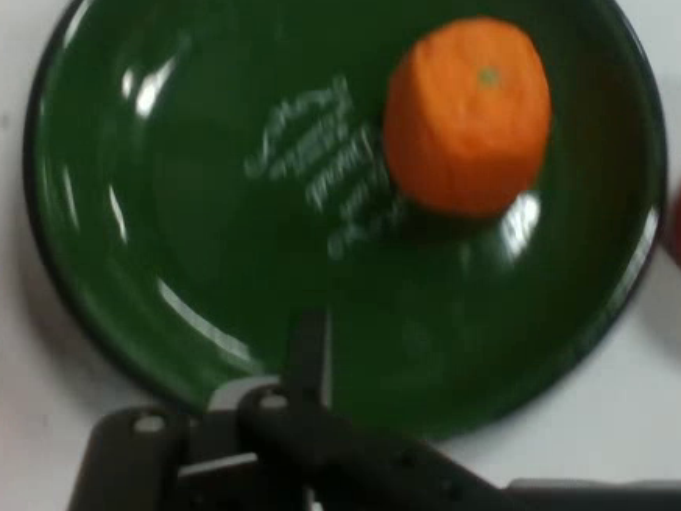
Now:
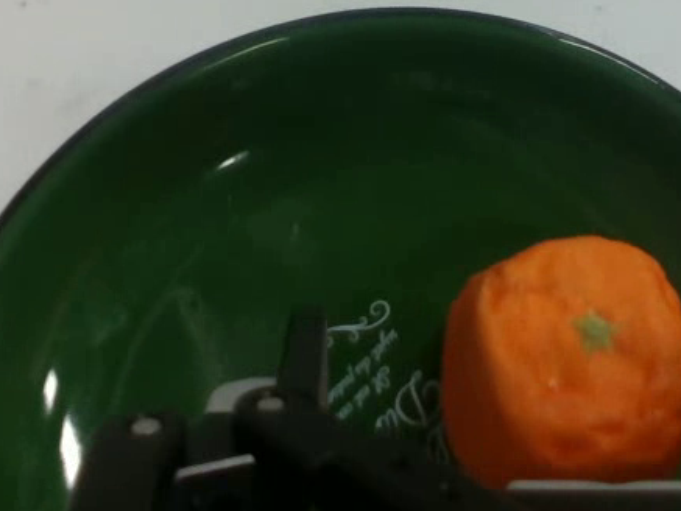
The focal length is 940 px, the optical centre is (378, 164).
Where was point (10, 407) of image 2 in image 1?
[86, 138]
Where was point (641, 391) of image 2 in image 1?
[516, 112]
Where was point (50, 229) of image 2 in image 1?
[105, 18]
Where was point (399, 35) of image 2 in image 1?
out of view
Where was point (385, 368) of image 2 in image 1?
[344, 124]
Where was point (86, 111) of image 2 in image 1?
out of view
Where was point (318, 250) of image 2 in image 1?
[294, 43]
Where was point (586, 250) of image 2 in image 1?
[484, 29]
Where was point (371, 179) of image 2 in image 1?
out of view
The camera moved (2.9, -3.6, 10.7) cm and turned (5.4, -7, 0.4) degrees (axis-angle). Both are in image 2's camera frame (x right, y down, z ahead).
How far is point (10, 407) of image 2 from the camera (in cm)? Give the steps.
Match in image 1: (86, 138)
Lens distortion: small
Corrected for the turn = (86, 138) rotated by (-5.4, 7, -0.4) degrees = (208, 228)
Disparity in x = 208 - 10 = 198 px
Pixels from centre = 208 - 378 = -170 px
Depth = (focal length × move right - pixels from centre × move ahead) / disparity = (940 × 2.9 - (-170) × 10.7) / 198 = (2726 - (-1819)) / 198 = 4545 / 198 = 23.0 cm
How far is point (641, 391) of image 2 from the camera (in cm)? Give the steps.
Match in image 1: (516, 112)
Lens distortion: small
Corrected for the turn = (516, 112) rotated by (-5.4, 7, -0.4) degrees = (636, 199)
Disparity in y = 199 - 391 = -192 px
Pixels from centre = 199 - 164 = 35 px
Depth = (focal length × move down - pixels from centre × move ahead) / disparity = (940 × (-3.6) - 35 × 10.7) / (-192) = (-3384 - 374.5) / (-192) = -3758.5 / (-192) = 19.6 cm
